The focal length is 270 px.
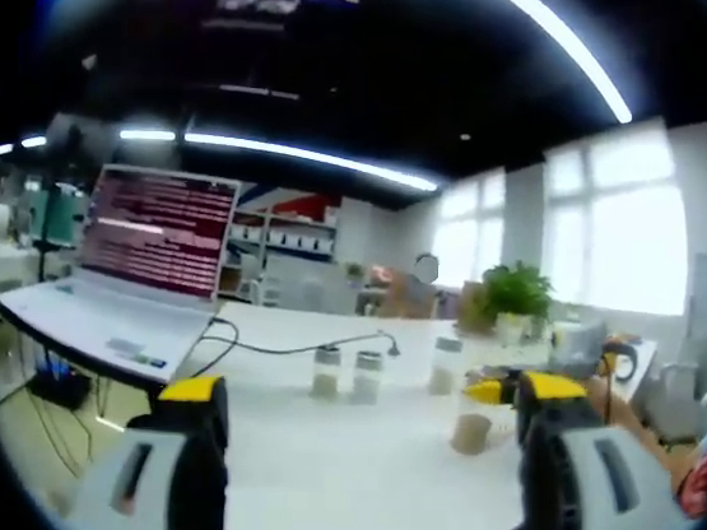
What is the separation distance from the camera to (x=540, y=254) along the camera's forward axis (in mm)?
2435

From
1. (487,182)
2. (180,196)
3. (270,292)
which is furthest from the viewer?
(487,182)

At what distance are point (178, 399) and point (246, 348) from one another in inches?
23.59

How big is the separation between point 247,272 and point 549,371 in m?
4.28

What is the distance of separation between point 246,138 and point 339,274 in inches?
111.79

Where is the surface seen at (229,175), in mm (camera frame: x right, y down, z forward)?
(-2626, -1858, 4933)

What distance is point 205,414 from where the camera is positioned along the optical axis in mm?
72

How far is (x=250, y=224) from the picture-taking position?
509.0 cm

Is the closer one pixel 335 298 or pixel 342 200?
pixel 335 298

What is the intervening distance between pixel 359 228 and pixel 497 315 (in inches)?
188.95

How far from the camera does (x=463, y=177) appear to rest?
397.7 centimetres

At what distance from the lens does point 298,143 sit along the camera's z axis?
3.66 meters

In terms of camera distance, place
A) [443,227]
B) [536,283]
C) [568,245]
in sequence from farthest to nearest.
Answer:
[443,227]
[568,245]
[536,283]

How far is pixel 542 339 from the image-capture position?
110.1 centimetres

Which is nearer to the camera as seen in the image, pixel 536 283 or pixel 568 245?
pixel 536 283

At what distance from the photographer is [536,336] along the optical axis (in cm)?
108.9

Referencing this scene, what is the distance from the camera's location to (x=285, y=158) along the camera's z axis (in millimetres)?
4815

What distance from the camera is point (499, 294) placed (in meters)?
1.05

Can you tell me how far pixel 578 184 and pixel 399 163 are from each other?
2.78 m

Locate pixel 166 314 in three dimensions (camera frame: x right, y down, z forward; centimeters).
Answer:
(-29.6, 7.7, 33.7)

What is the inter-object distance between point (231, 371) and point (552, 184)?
10.860 ft

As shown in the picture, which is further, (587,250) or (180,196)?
(587,250)

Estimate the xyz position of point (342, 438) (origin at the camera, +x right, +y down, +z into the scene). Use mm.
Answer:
(-21, 243, 315)
